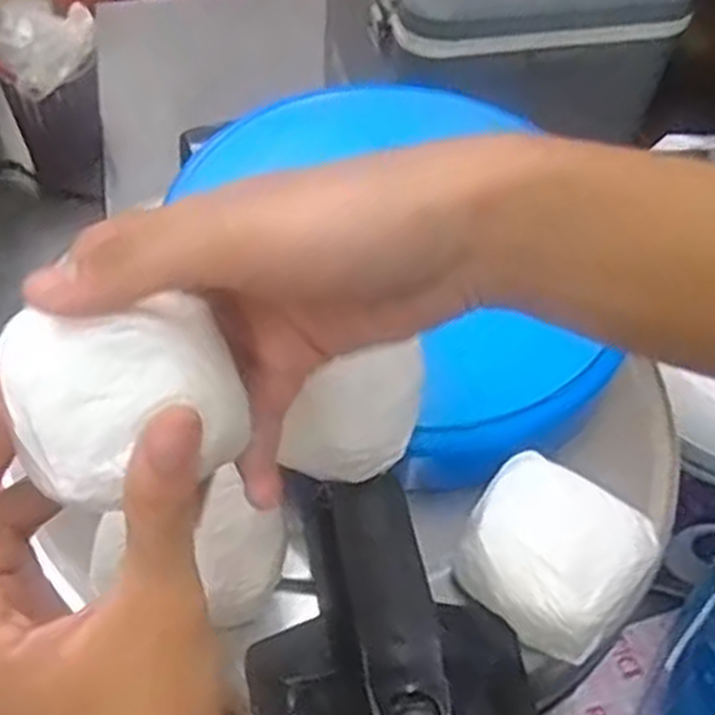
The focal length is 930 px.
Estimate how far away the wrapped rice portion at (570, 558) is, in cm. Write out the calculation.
Endpoints: (474, 506), (631, 611)
True span ≈ 8.3 cm
Span in the image = √((631 - 474)² + (611 - 506)²) = 189 px
Distance = focal length · true span / span in the image = 930 · 8.3 / 189 = 40.8 cm
